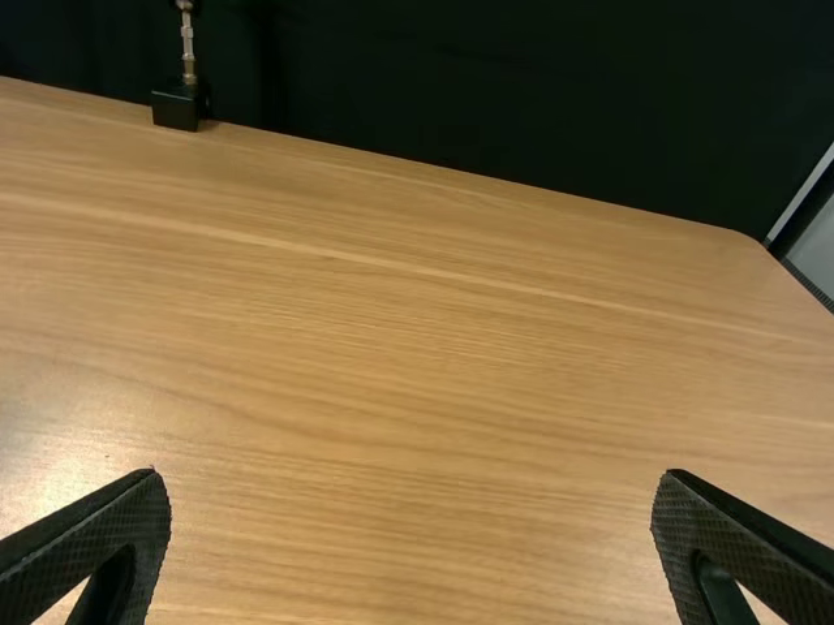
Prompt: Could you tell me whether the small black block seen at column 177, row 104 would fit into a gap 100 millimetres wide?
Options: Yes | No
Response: Yes

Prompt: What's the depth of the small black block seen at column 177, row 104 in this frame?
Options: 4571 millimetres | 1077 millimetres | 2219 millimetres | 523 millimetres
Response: 523 millimetres

